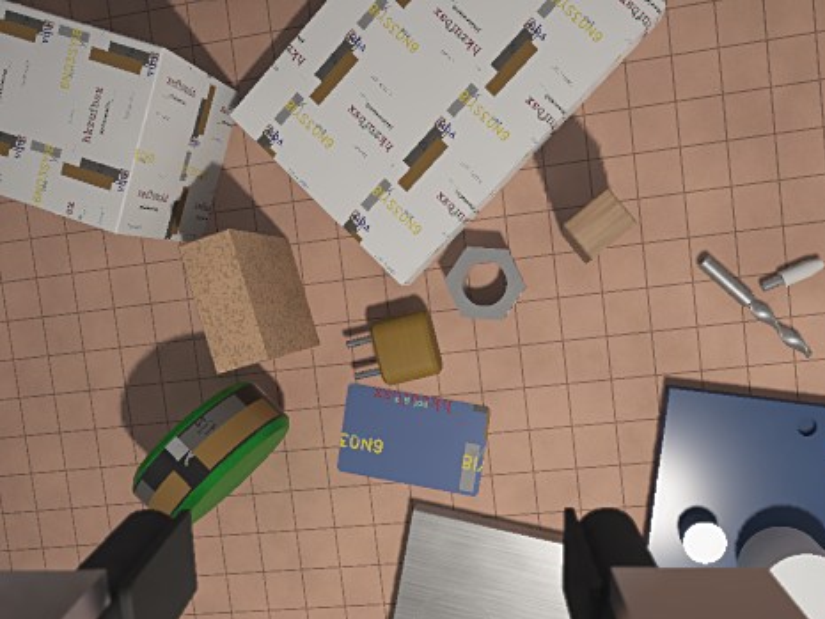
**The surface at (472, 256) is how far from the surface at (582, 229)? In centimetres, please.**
8.0 centimeters

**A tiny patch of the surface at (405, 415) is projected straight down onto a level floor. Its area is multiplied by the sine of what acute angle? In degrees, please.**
90°

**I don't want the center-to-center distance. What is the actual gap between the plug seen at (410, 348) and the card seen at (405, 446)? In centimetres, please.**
0.7 centimeters

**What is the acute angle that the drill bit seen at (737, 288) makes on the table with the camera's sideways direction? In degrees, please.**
42°

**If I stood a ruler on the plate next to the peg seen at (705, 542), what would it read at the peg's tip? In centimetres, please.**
1.5 centimeters

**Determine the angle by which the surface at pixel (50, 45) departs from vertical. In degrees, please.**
90°

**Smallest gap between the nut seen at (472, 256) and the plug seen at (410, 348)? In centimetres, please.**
1.7 centimeters

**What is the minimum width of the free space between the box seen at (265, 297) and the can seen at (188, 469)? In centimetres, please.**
1.0 centimeters

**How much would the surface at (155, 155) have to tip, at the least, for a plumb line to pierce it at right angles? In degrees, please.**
90°

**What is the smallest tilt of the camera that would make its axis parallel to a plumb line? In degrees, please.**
11°

